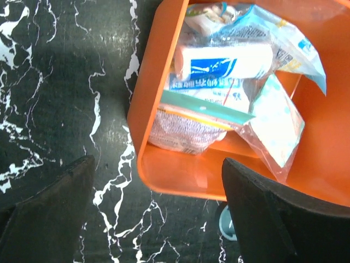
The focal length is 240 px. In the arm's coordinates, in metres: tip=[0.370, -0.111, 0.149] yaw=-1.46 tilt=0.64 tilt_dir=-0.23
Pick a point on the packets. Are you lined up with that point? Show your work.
Packets: pixel (224, 66)
Going straight down, the gripper lands at: (131, 118)
Gap right in the image ≈ 0.071 m
Gap up in the image ≈ 0.058 m
Image right, in the arm's axes = (cos(yaw), sin(yaw)) = (cos(-1.46), sin(-1.46)) = (0.111, -0.994)
Image up, in the arm's axes = (-sin(yaw), cos(yaw)) = (0.994, 0.111)
Move = gap right × image right + gap up × image up = 0.071 × (0.111, -0.994) + 0.058 × (0.994, 0.111) = (0.066, -0.064) m
Target = tip + move = (0.370, -0.111) + (0.066, -0.064) = (0.436, -0.175) m
Length of the move = √(0.066² + (-0.064)²) = 0.092 m
Lined up (within 0.02 m)? 0.092 ≥ 0.02, so no
